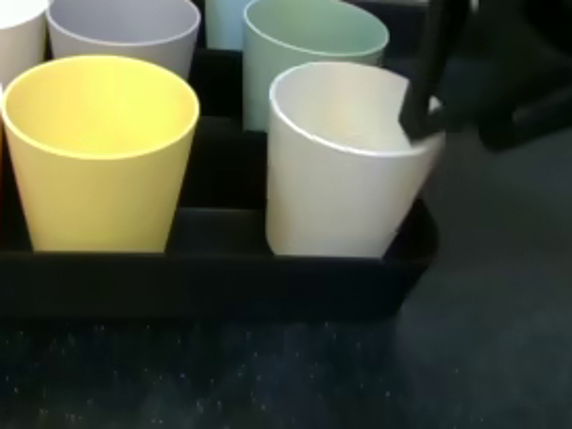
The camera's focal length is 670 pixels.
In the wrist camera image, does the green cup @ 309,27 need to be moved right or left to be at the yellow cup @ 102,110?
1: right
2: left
2
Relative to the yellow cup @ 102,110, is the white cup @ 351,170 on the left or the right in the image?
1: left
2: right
2
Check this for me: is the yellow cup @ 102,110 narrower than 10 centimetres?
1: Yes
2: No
1
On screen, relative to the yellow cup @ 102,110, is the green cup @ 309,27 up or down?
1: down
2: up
2
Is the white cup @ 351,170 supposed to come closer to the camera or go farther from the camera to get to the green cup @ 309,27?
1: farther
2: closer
1
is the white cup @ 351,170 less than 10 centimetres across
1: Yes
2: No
1
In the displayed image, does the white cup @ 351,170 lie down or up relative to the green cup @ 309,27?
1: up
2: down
2
